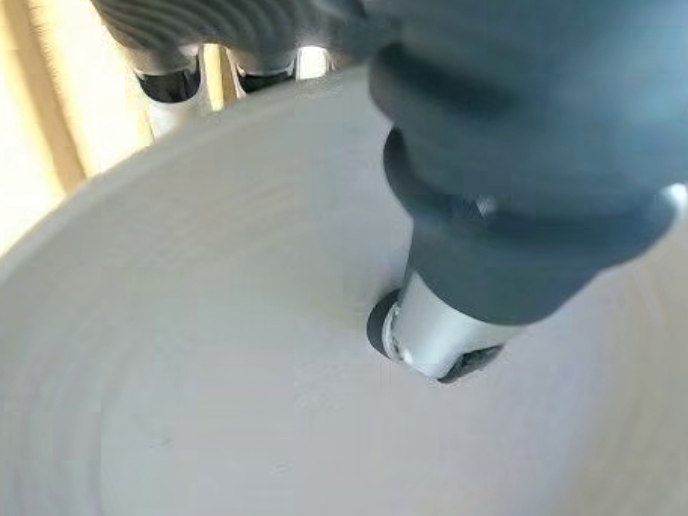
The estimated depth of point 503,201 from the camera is 6.7 centimetres.
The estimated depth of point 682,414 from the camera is 15.6 centimetres.
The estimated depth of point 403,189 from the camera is 7.6 centimetres.
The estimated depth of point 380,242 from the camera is 11.2 centimetres.
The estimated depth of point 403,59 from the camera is 6.0 centimetres.
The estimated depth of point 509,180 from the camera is 6.4 centimetres.
